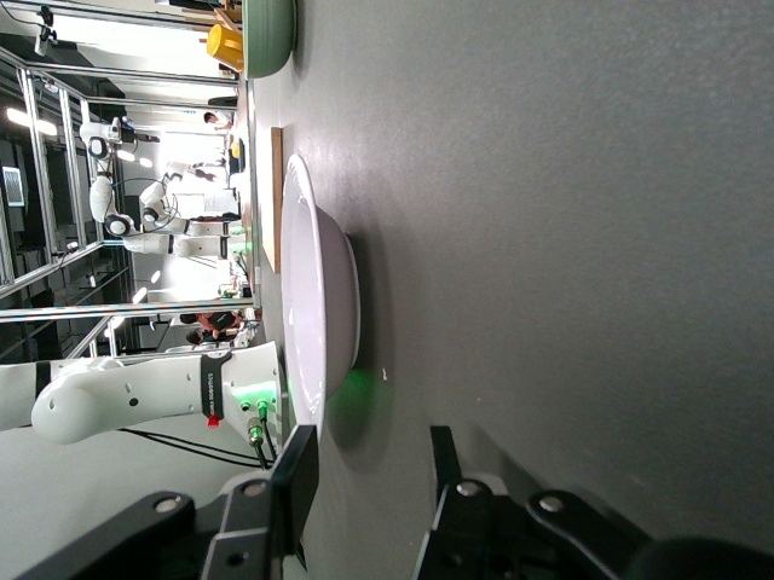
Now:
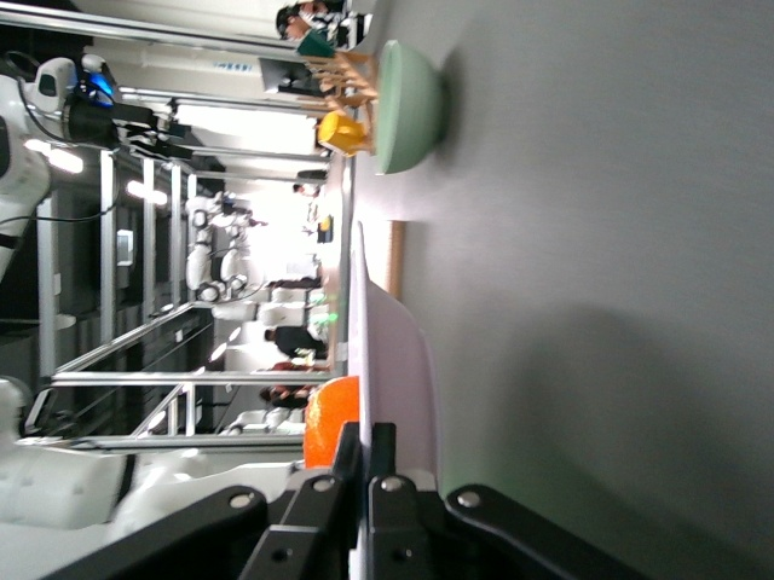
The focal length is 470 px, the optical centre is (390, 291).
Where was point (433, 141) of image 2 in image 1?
[288, 48]
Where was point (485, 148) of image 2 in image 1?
[314, 48]
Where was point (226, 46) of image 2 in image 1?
out of view
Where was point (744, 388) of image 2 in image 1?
[388, 168]
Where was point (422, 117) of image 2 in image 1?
[274, 24]
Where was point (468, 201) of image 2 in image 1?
[309, 95]
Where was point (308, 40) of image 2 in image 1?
out of view
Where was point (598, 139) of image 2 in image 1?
[351, 31]
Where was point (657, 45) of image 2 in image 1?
out of view
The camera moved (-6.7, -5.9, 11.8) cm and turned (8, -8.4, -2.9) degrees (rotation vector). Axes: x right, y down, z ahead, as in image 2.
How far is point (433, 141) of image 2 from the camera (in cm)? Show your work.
Same point in image 1: (288, 48)
Lens distortion: small
Corrected for the turn = (288, 48) rotated by (-8, 8.4, 2.9) degrees = (372, 127)
Shift in x = 372 - 433 = -61 px
Pixels from centre = 372 - 390 = -18 px
Depth = (focal length · move right - pixels from centre · move ahead) / shift = (470 · (-6.7) - (-18) · 11.8) / (-61) = (-3149 - (-212.4)) / (-61) = -2936.6 / (-61) = 48.1 cm
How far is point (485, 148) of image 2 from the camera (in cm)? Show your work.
Same point in image 1: (314, 48)
Lens distortion: small
Corrected for the turn = (314, 48) rotated by (-8, 8.4, 2.9) degrees = (396, 127)
Shift in x = 396 - 485 = -89 px
Pixels from centre = 396 - 390 = 6 px
Depth = (focal length · move right - pixels from centre · move ahead) / shift = (470 · (-6.7) - 6 · 11.8) / (-89) = (-3149 - 70.8) / (-89) = -3219.8 / (-89) = 36.2 cm
